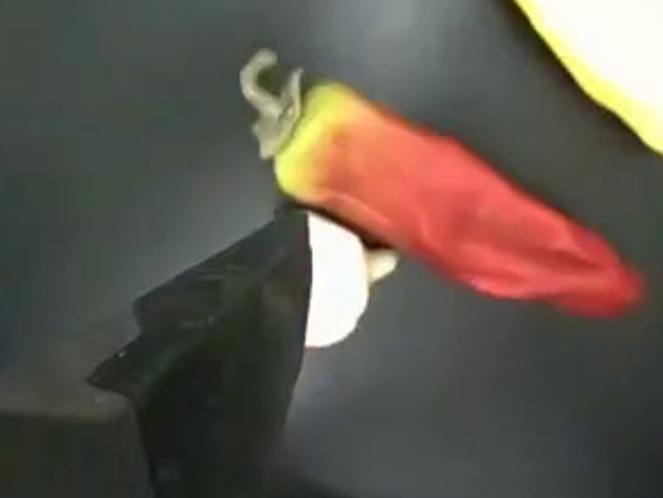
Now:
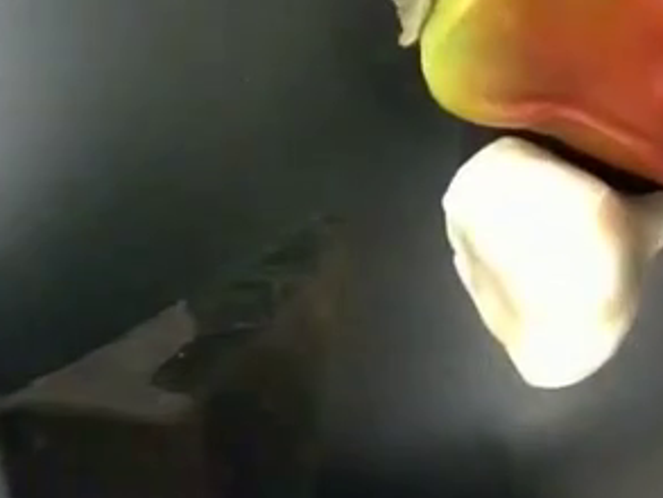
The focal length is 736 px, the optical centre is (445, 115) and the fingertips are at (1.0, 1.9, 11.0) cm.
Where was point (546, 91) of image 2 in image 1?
[337, 187]
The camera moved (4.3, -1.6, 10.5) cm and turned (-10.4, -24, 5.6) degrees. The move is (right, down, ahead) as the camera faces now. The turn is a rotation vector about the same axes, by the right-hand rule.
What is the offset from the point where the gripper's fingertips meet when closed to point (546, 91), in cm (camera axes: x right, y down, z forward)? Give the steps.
In image 1: (337, 187)
Lens distortion: small
Without the rotation = (337, 187) rotated by (10.4, 24, -5.6) degrees = (653, 46)
Disparity in x = 653 - 546 = 107 px
Pixels from centre = 653 - 445 = 208 px
Depth = (focal length * move right - pixels from centre * move ahead) / disparity = (736 * 4.3 - 208 * 10.5) / 107 = (3164.8 - 2184) / 107 = 980.8 / 107 = 9.2 cm
Right of the camera = (x - centre x) * depth / focal length = (546 - 445) * 9.2 / 736 = 1.3 cm
Down from the camera = (y - centre y) * depth / focal length = (91 - 115) * 9.2 / 736 = -0.3 cm
From the fingertips = (right, down, depth) - fingertips = (1.3, -0.3, 9.2) - (1.0, 1.9, 11.0) = (0.3, -2.2, -1.8) cm
Between the fingers? no
